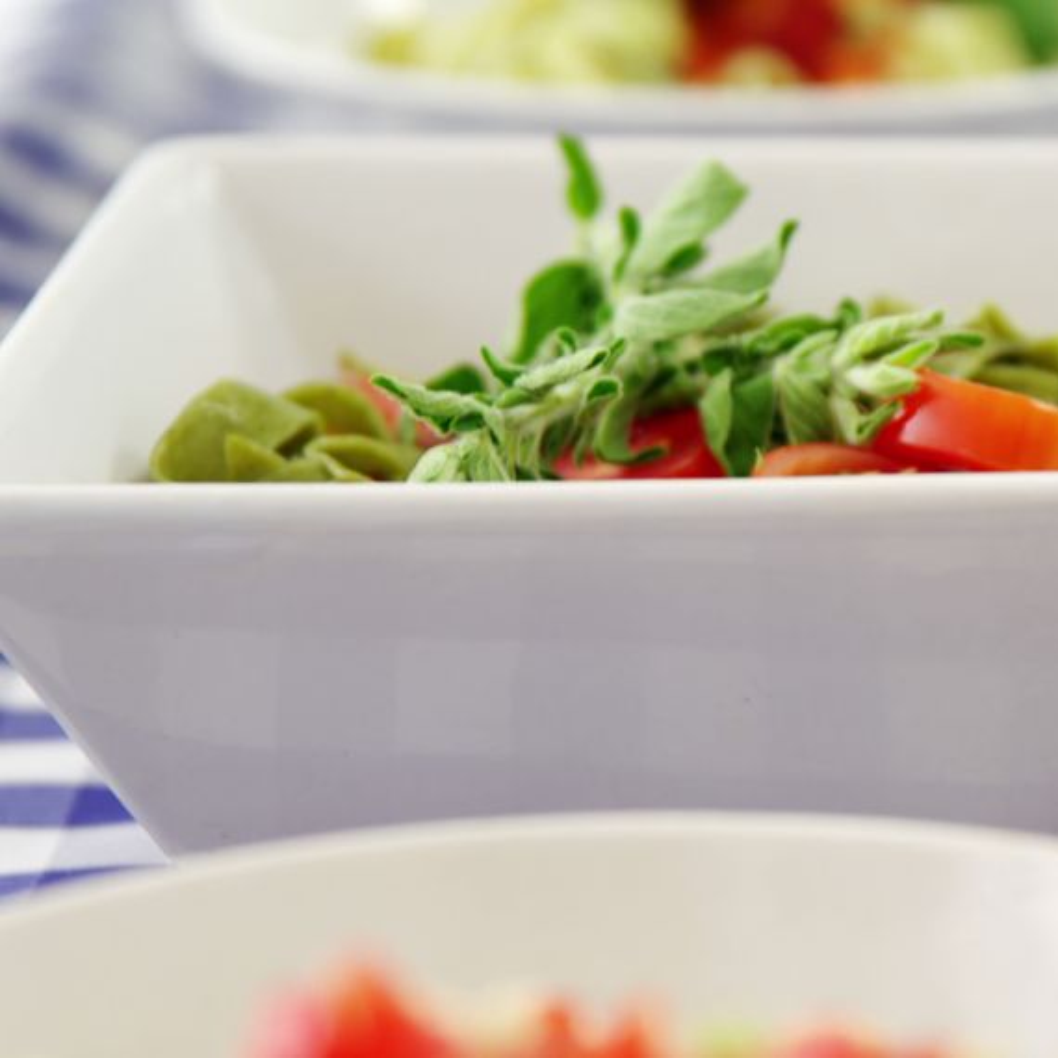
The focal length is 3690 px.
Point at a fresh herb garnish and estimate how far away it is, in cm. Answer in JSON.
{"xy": [665, 348], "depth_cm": 42.3}
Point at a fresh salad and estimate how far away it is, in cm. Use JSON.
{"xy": [680, 377], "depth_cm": 42.3}
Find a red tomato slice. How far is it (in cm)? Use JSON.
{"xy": [1001, 431], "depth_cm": 40.7}
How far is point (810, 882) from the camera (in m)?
0.34
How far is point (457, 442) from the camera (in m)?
0.40
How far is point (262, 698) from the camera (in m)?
0.39
